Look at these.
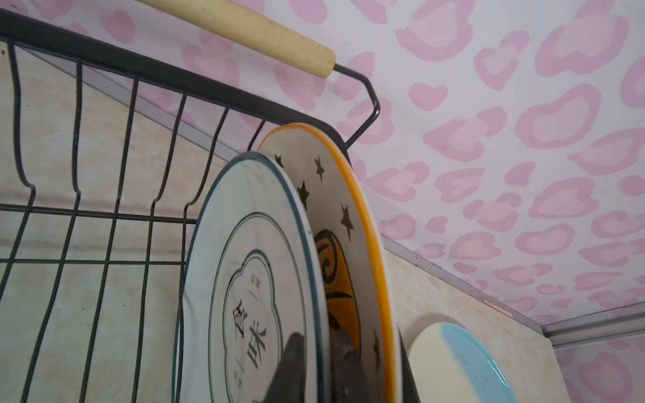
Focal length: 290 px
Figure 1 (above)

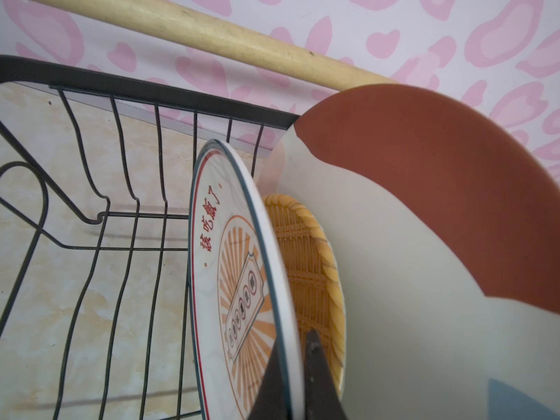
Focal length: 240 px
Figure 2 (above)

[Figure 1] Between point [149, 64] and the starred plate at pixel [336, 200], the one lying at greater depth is point [149, 64].
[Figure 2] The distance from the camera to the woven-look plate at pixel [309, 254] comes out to 0.146 metres.
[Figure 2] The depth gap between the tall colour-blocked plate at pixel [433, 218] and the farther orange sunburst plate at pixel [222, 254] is 0.079 metres.
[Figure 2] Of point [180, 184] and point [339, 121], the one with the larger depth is point [180, 184].
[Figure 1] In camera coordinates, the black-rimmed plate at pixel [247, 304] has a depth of 0.174 metres.
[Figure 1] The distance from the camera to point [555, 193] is 0.364 metres.
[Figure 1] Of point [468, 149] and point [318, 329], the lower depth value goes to point [318, 329].
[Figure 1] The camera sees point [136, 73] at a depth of 0.159 metres.
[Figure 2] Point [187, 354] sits 0.230 metres from the camera.
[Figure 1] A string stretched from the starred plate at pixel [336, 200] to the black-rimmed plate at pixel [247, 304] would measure 0.097 metres.
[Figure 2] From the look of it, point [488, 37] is 0.259 metres from the camera.
